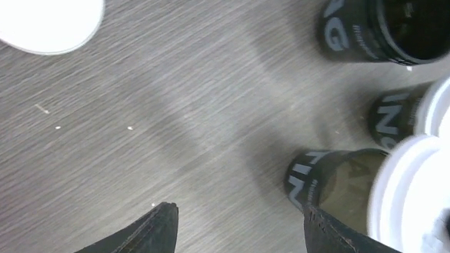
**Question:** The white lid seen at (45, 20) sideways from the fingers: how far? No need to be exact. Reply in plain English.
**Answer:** Centering the tool tip on the white lid seen at (45, 20) calls for a sideways translation of 13 cm to the left.

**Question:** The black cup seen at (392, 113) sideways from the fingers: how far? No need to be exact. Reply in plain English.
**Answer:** Centering the tool tip on the black cup seen at (392, 113) calls for a sideways translation of 14 cm to the right.

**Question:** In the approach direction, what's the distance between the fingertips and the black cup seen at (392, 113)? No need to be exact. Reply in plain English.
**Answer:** Measured along the approach axis, the fingertips are short of the black cup seen at (392, 113) by 14 cm.

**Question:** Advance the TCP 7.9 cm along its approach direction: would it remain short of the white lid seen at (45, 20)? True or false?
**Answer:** True

